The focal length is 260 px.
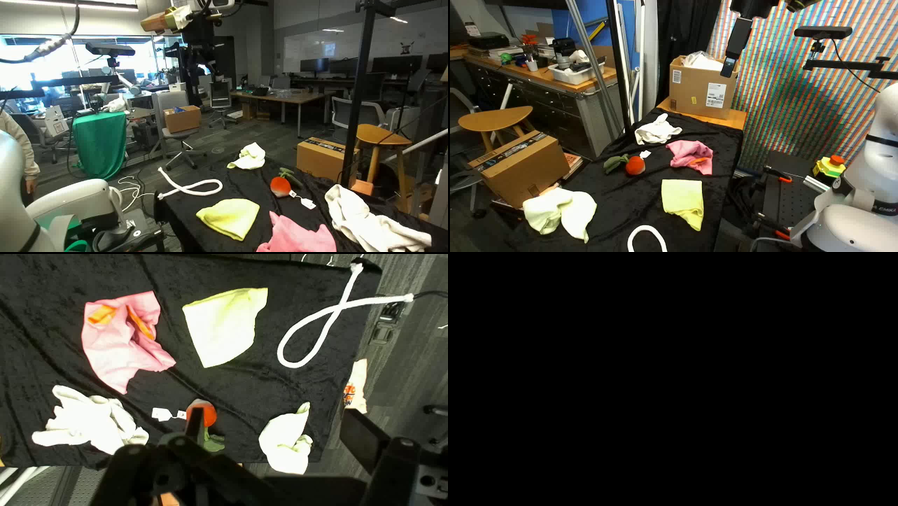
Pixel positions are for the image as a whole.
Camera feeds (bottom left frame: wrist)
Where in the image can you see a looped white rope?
(294,364)

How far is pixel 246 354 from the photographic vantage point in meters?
0.666

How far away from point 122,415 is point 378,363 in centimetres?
160.4

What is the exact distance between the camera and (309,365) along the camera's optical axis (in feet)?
2.294

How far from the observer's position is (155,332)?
60.3 cm

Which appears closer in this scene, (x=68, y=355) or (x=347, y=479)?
(x=347, y=479)

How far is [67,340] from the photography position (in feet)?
1.977

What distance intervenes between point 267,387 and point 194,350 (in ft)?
0.752

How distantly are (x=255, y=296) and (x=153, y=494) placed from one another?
52.3 cm

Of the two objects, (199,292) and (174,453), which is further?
(199,292)

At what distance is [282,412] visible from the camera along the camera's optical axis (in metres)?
0.764

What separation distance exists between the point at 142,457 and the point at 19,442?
82.7 centimetres

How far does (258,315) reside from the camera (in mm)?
621

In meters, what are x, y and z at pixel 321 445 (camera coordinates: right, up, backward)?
(0.314, -0.211, -0.844)

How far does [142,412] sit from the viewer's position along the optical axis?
2.352 ft

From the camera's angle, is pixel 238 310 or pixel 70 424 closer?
pixel 238 310

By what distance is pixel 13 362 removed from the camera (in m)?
0.613

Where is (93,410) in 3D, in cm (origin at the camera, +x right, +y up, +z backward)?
(-33.7, -7.4, -65.9)

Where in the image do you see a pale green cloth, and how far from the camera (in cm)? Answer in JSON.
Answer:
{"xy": [287, 439], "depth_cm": 78.2}
